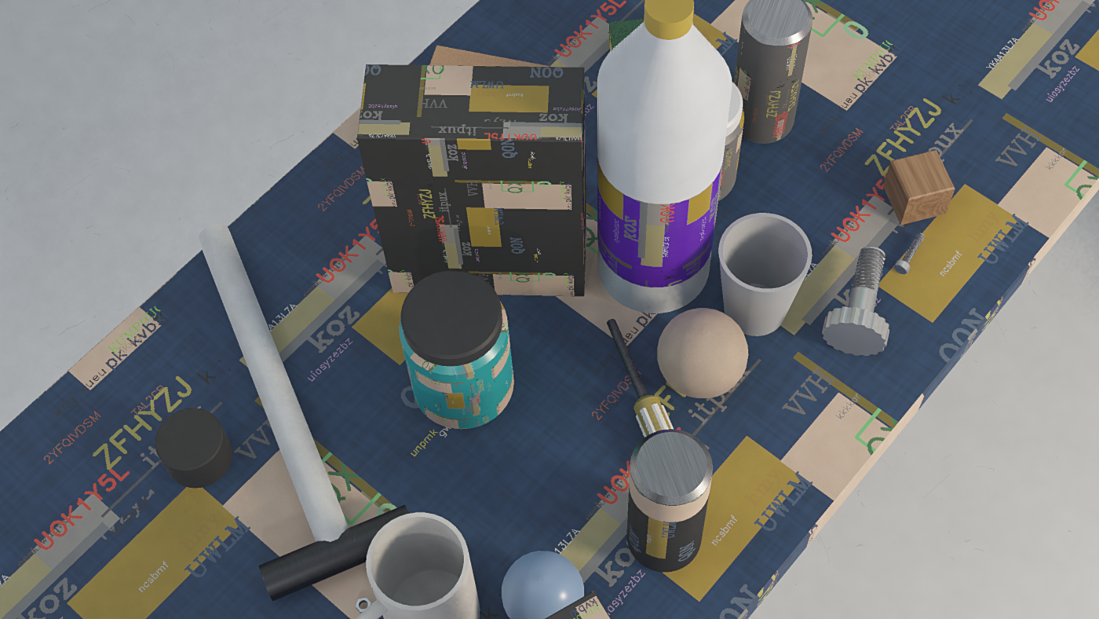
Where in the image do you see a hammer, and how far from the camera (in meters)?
(290, 436), 1.120 meters

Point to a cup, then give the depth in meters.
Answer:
[764,265], 1.176 meters

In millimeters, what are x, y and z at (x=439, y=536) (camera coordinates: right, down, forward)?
(-73, 151, 1026)

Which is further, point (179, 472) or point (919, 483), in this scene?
point (919, 483)

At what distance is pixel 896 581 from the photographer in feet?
5.773

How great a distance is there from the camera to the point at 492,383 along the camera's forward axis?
3.600 feet

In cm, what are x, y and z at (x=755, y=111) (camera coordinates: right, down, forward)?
(16.4, -15.7, 122.5)

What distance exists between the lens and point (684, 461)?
3.230ft

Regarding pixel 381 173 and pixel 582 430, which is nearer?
pixel 381 173

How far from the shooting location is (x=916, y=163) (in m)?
1.205

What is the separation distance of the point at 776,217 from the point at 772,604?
2.446 ft

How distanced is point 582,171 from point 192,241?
1059 millimetres

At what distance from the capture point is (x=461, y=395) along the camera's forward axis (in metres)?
1.091

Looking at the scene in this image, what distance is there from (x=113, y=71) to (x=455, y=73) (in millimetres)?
1240

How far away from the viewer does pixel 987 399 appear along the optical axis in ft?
6.126

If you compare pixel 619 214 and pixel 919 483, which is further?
pixel 919 483

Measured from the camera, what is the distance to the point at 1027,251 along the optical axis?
3.962 ft

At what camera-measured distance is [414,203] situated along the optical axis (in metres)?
1.091

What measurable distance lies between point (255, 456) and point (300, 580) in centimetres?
11.4
